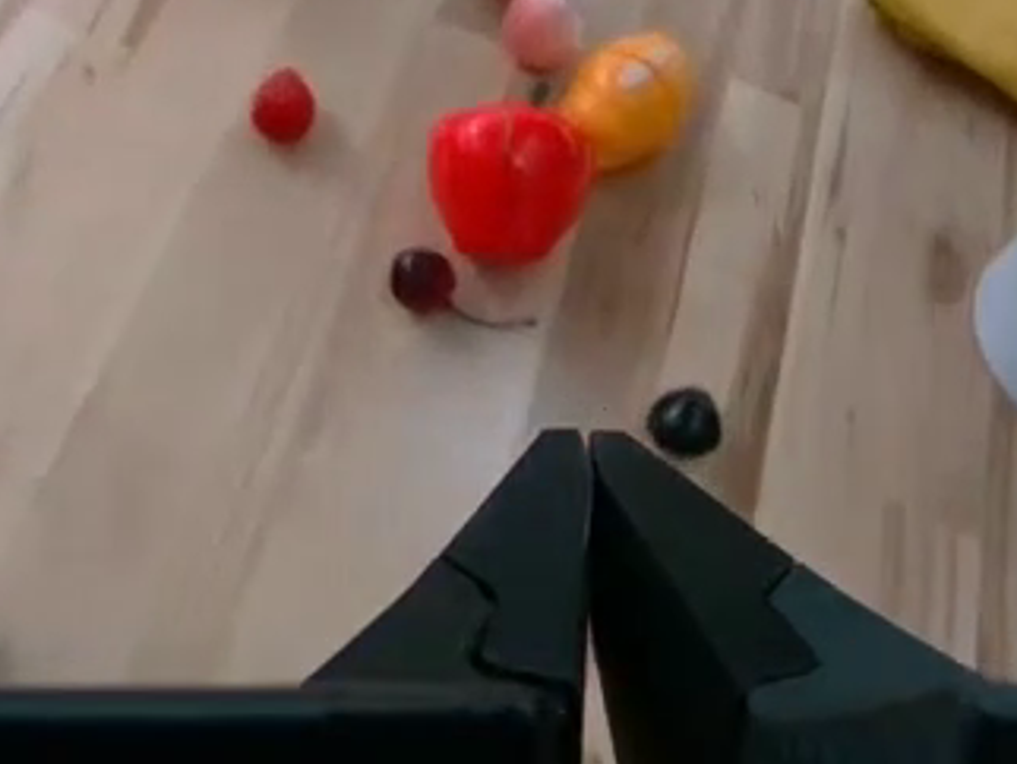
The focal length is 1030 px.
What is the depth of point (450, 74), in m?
0.409
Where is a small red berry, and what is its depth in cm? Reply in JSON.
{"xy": [282, 108], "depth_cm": 36.3}
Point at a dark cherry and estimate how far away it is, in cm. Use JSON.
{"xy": [680, 411], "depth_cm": 34.8}
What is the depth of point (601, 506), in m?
0.088
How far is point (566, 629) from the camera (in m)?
0.064
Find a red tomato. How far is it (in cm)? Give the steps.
Position in the image: (513, 156)
Endpoints: (511, 102), (511, 263)
Size in pixels = 263 - 102 = 161 px
Physical size ~ 5.4 cm
Depth = focal length * physical size / size in pixels = 1030 * 5.4 / 161 = 34.5 cm
